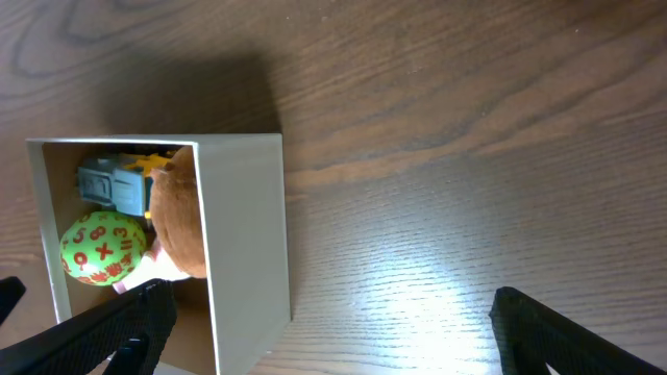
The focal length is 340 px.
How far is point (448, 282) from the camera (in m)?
0.265
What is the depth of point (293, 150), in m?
0.296
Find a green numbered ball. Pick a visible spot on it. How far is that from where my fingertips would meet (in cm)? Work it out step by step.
Where the fingertips would meet: pixel (329, 310), depth ~ 9.5 cm
Green numbered ball: pixel (102, 243), depth ~ 29.3 cm
Forward = object depth - fingertip depth = 29.3 - 9.5 = 19.8 cm
Right of the fingertips ~ -19.9 cm
Down from the fingertips ~ 1.5 cm
Distance = sqrt(forward**2 + right**2 + down**2) = sqrt(19.8**2 + (-19.9)**2 + 1.5**2) = 28.1 cm
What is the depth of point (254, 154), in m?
0.256
